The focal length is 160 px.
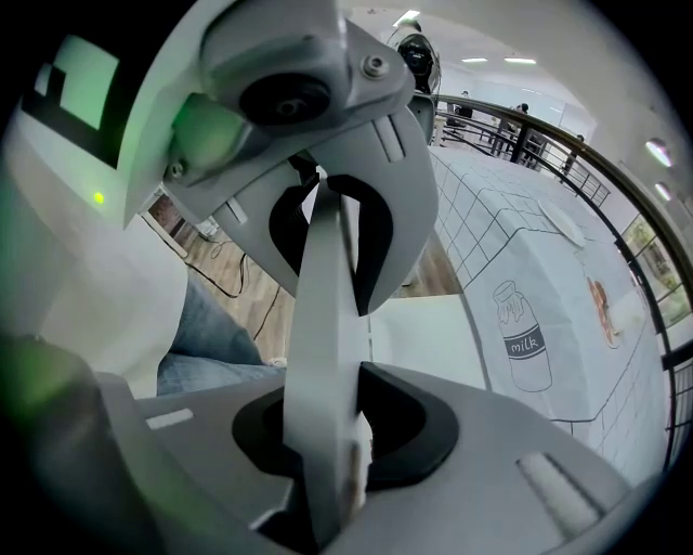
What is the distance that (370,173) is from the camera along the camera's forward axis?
6.3 centimetres

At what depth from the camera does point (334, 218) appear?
76 millimetres

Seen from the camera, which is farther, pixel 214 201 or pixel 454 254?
pixel 454 254

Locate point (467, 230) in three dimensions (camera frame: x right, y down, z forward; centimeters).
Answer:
(27.1, -11.4, 31.3)

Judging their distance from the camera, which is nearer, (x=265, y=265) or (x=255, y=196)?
(x=255, y=196)

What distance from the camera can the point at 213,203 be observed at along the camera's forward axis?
69 mm

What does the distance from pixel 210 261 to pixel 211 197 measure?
5.633 feet

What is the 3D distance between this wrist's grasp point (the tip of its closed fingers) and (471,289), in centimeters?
36.8

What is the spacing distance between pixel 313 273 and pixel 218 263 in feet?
5.399

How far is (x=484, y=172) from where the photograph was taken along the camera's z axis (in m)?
0.286

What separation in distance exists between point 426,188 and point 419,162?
0.012m

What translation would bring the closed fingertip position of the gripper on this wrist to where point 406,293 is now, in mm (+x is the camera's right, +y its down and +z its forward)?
(362, 21, 838)

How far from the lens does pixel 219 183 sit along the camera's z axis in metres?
0.062

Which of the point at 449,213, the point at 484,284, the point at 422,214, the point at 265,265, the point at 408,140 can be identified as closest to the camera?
the point at 408,140

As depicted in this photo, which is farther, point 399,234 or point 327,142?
point 399,234

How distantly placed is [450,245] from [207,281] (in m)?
1.662

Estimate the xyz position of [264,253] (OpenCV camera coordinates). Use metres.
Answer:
(-0.051, -0.017, 0.094)

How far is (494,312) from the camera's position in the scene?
25.4 centimetres

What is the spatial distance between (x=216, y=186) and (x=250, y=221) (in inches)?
1.02

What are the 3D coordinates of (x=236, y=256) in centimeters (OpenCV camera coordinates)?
(-96.1, -21.2, 125.7)

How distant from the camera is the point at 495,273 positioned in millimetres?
246

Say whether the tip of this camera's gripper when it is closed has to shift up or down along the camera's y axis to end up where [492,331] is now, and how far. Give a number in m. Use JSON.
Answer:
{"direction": "down", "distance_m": 0.049}

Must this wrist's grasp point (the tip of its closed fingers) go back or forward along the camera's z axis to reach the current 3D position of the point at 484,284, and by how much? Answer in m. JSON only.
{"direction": "forward", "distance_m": 0.172}

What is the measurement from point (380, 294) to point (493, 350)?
336 millimetres

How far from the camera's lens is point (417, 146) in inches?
2.10

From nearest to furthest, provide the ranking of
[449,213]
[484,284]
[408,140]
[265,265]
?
[408,140] → [265,265] → [484,284] → [449,213]

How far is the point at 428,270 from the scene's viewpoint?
1.021m
